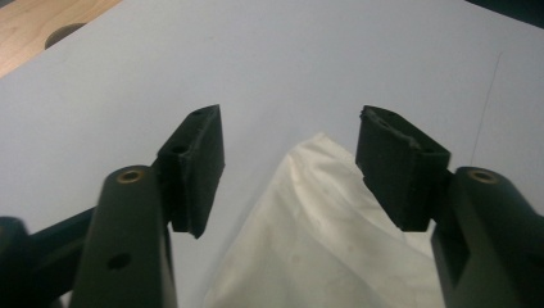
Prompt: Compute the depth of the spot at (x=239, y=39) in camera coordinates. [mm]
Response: Around 225 mm.

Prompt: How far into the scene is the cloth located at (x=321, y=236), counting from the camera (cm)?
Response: Approximately 15.2 cm.

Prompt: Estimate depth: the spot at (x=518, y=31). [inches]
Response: 10.5 in from the camera.

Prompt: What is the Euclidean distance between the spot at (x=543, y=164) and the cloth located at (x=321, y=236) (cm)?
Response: Looks like 16.9 cm.

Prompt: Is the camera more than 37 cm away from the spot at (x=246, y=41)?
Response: no

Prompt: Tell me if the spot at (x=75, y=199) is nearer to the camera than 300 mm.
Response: yes

